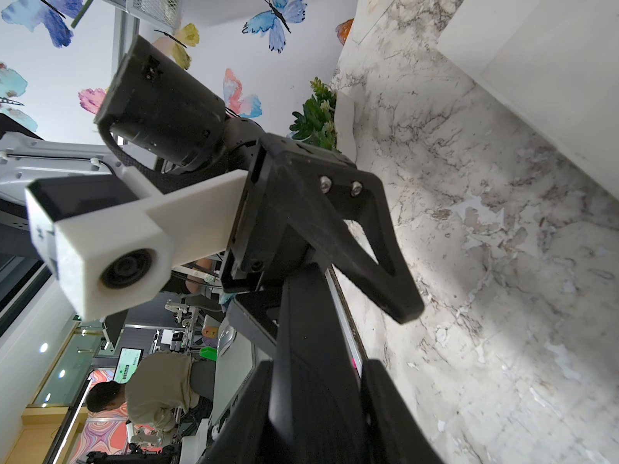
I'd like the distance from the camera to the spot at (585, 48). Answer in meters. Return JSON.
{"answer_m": 0.149}

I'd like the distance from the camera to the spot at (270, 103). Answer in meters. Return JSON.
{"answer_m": 0.628}

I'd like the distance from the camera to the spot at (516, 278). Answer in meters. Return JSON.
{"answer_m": 0.163}

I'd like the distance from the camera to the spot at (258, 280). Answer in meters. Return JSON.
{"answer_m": 0.146}

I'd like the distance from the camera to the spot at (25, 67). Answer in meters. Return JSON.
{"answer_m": 0.507}

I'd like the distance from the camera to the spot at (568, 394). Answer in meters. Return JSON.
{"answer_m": 0.130}

